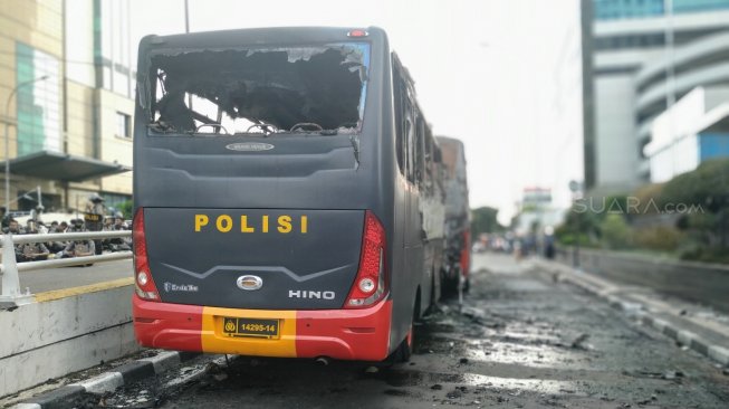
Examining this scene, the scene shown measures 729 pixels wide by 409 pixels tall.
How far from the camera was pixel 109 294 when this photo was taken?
6004mm

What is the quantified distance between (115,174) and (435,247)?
4517 millimetres

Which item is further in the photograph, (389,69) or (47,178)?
(47,178)

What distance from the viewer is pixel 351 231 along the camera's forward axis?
15.8ft

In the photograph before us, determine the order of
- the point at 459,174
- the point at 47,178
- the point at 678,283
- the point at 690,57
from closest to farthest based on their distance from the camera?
1. the point at 47,178
2. the point at 459,174
3. the point at 678,283
4. the point at 690,57

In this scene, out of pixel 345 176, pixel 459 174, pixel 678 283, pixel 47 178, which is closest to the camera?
pixel 345 176

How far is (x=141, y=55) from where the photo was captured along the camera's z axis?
5379 mm

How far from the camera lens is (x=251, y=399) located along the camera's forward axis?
520 centimetres

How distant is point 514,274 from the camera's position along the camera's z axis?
2612cm

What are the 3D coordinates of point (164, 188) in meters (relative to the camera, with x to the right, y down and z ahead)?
(-1.58, -0.13, 5.06)

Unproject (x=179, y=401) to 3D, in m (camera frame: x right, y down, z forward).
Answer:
(-1.47, 1.57, 5.08)

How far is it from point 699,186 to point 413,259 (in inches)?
613

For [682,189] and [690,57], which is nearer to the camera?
[682,189]

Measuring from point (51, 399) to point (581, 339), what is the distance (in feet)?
23.4

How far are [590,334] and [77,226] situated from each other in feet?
24.4

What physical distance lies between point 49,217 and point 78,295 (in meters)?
2.79

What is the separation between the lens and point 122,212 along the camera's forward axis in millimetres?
7863

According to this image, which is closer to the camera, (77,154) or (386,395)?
(386,395)

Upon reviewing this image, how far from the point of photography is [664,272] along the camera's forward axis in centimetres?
1848

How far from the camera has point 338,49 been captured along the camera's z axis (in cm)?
505

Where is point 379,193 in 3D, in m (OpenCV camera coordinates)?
(0.11, -0.08, 4.80)

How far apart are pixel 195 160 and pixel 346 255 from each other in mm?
1421

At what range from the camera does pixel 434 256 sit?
8.91 meters
